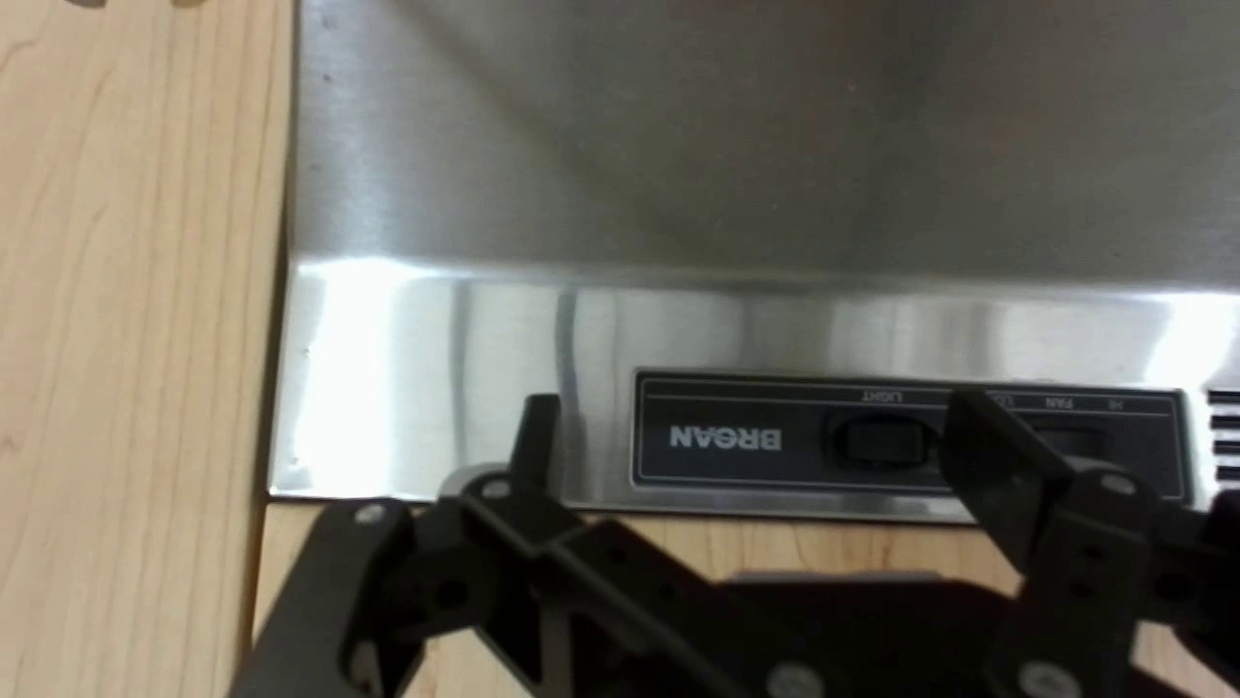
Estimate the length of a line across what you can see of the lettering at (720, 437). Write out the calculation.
True span ≈ 2.9 cm
Edge pixels: (669, 435), (780, 440)
Span in pixels = √((780 - 669)² + (440 - 435)²) = 111 px
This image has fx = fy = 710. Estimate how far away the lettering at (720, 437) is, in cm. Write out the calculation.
Distance from the camera = focal length · true span / span in pixels = 710 · 2.9 / 111 = 18.5 cm
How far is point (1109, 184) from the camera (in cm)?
15.9
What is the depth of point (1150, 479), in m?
0.185
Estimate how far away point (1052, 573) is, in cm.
8.8
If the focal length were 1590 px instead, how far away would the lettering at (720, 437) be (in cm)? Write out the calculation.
Distance from the camera = focal length · true span / span in pixels = 1590 · 2.9 / 111 = 41.5 cm
